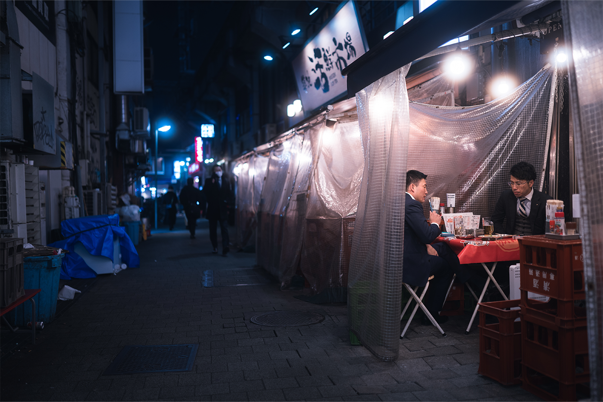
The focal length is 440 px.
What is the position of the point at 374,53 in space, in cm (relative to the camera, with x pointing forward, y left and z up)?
(439, -73, 147)

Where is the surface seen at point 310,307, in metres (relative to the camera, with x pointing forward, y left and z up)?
(6.56, -0.14, -1.59)

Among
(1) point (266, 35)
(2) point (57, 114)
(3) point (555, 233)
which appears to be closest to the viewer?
(3) point (555, 233)

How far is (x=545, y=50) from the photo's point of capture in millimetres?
5340

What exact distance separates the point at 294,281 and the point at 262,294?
1.20 m

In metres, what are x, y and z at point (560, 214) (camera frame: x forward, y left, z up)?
(3.74, -2.20, -0.12)

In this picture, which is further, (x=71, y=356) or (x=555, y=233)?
(x=71, y=356)

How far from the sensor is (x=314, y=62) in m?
11.7

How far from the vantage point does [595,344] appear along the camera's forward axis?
207 centimetres

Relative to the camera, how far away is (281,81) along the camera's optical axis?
1938 cm

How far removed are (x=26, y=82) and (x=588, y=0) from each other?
25.7 ft

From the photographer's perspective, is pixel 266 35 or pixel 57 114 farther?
pixel 266 35

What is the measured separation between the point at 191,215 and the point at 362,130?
1345 cm

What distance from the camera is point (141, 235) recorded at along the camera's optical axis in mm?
16750

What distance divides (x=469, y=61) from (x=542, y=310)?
14.3 ft

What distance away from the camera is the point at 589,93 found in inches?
87.7

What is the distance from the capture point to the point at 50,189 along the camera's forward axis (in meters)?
9.46

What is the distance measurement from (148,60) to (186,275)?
48.9 ft

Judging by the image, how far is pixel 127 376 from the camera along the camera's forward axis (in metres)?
4.00

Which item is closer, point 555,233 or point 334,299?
point 555,233

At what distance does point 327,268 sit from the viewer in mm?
6930

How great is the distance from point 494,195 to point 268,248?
196 inches

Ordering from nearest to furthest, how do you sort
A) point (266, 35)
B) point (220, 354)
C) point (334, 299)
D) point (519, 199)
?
point (220, 354) → point (519, 199) → point (334, 299) → point (266, 35)
